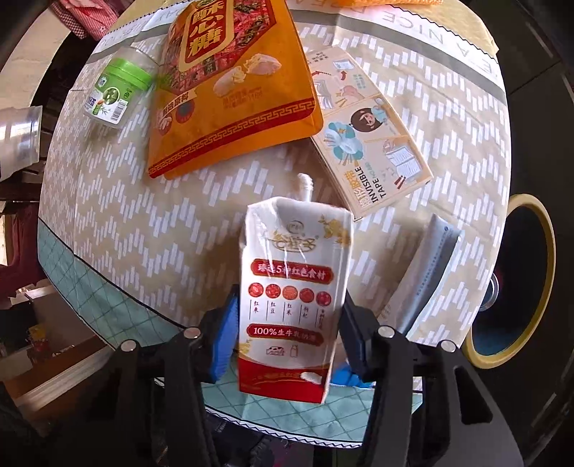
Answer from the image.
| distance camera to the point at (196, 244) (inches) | 6 |
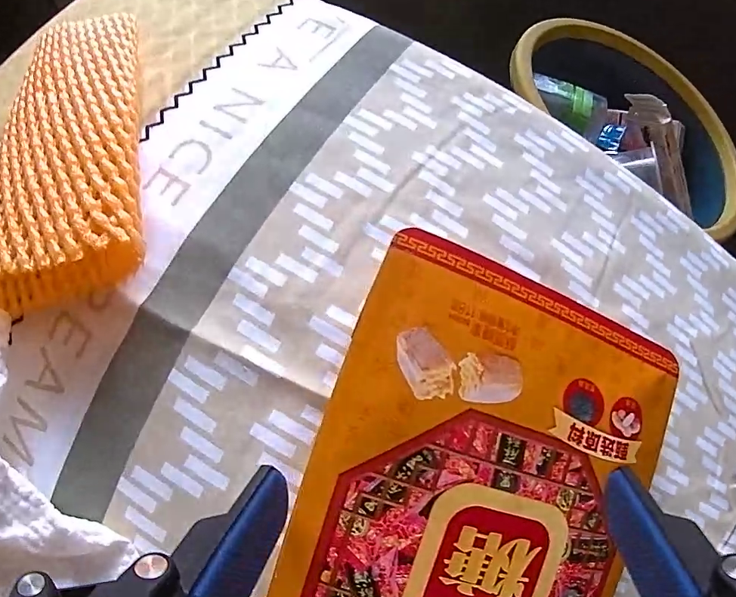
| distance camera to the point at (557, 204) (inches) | 8 |
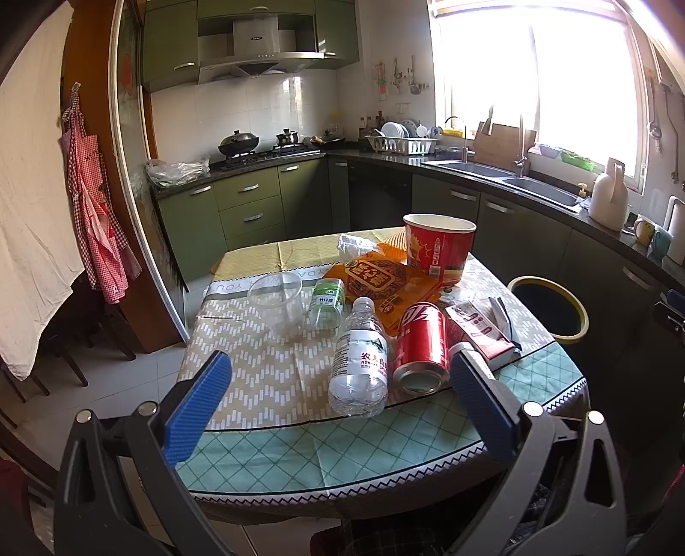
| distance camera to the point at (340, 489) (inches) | 8 |
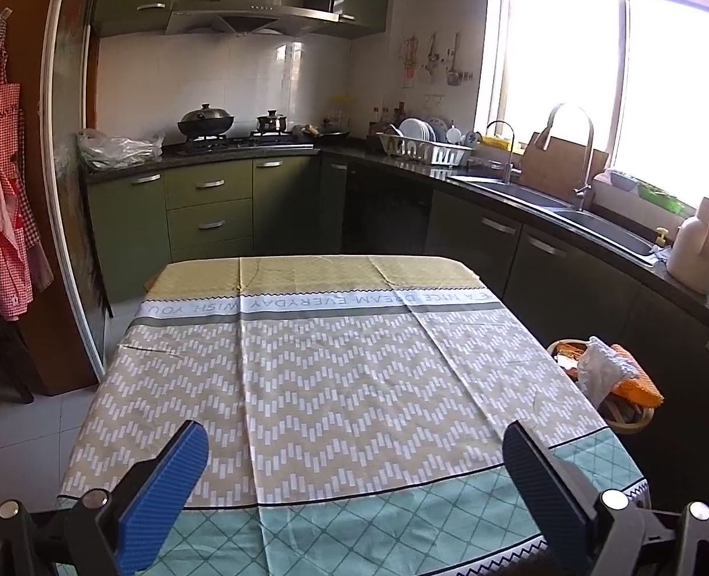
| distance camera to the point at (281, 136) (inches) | 78 |
